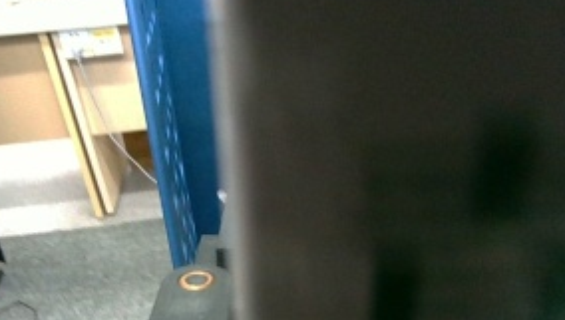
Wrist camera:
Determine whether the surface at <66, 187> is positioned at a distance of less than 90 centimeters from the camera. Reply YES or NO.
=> NO
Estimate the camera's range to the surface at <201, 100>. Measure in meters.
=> 0.220
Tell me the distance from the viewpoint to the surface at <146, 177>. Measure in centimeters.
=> 181.1
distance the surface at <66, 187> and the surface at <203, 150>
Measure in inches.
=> 69.5
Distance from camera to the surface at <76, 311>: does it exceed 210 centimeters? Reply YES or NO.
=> NO
